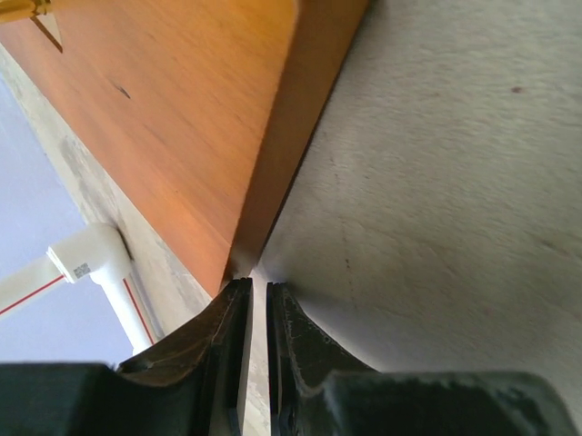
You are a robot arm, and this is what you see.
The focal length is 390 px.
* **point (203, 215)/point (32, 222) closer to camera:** point (203, 215)
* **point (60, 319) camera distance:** 42.0 cm
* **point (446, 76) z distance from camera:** 6.5 cm
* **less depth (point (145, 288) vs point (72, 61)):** point (72, 61)
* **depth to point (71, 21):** 11.3 cm
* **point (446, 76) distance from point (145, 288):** 33.4 cm
